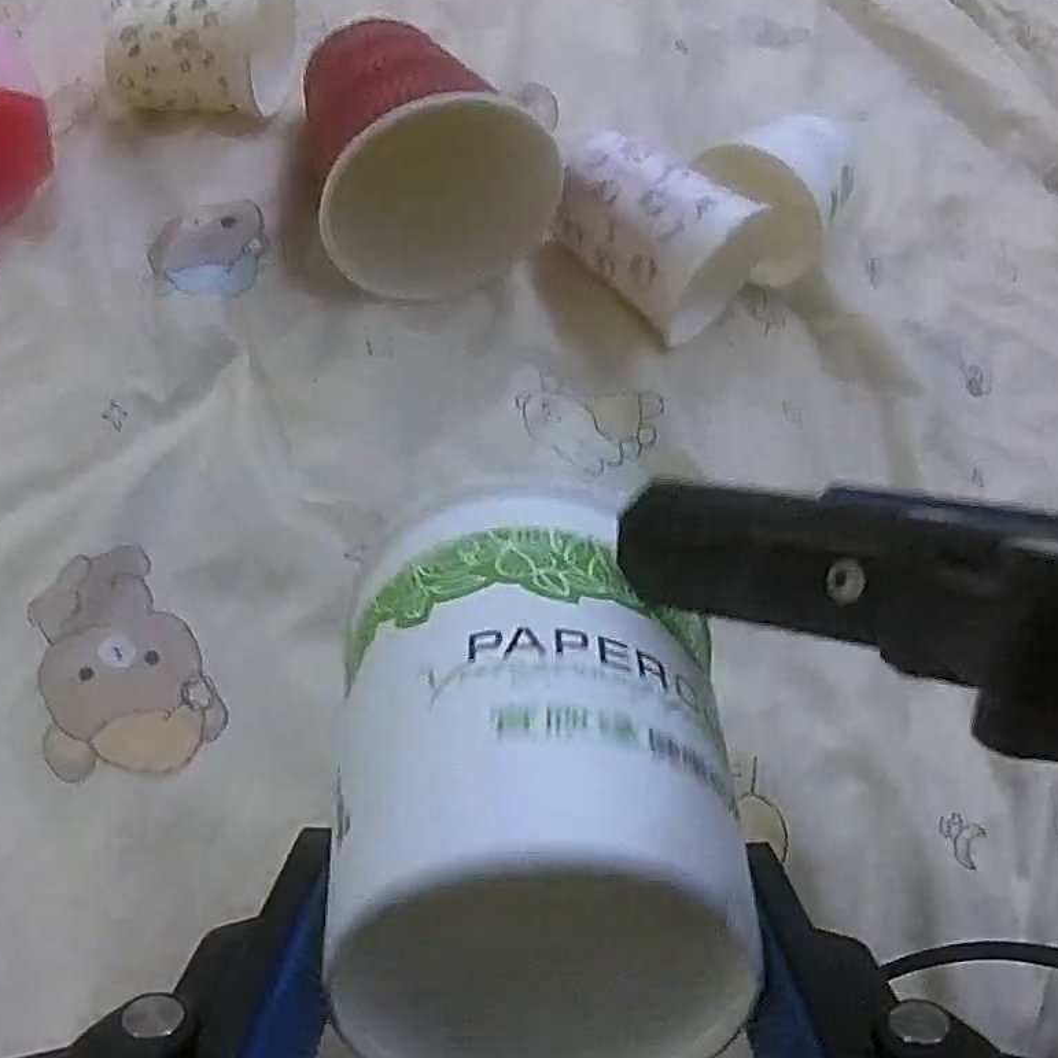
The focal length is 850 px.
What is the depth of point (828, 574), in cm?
9.8
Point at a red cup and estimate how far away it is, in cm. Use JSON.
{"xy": [441, 180], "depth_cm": 25.8}
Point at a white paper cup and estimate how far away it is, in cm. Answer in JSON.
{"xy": [539, 936], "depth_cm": 8.9}
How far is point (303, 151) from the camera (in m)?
0.295
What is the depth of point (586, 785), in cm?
9.0
